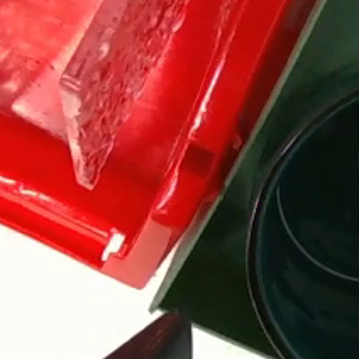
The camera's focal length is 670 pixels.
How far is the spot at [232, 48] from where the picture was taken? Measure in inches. 6.1 in from the camera.
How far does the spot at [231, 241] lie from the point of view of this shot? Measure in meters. 0.240 m or so.
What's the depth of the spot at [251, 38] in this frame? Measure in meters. It's about 0.154 m away.
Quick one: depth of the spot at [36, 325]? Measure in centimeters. Looks like 26.0 cm.
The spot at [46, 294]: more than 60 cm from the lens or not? no
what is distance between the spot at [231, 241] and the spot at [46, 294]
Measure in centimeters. Straight line: 7.2 cm.
